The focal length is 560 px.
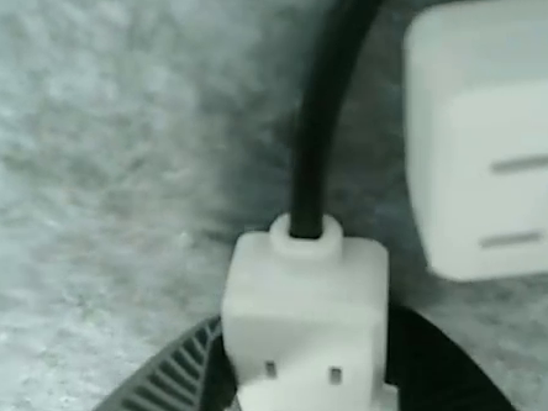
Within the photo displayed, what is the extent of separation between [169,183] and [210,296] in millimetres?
36

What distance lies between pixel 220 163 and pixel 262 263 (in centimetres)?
1.9

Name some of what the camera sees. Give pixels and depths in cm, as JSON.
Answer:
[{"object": "small socket block", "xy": [307, 288], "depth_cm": 9.5}]

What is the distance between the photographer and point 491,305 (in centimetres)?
11.6

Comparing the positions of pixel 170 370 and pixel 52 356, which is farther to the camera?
pixel 52 356

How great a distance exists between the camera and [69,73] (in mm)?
91

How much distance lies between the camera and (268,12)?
3.04 inches

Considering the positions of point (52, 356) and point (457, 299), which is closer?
point (457, 299)

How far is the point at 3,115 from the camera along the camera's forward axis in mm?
100

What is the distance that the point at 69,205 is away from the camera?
11.4cm

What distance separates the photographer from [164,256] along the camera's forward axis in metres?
0.122

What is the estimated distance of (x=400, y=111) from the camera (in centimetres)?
8.5

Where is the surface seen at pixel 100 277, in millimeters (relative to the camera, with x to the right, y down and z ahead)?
(-40, 17, 132)

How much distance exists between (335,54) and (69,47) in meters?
0.041

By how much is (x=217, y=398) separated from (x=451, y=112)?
0.066 metres

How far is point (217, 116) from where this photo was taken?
92 millimetres

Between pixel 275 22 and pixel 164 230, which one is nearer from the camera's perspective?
pixel 275 22

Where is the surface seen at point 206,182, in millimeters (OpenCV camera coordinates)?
(-12, -4, 103)
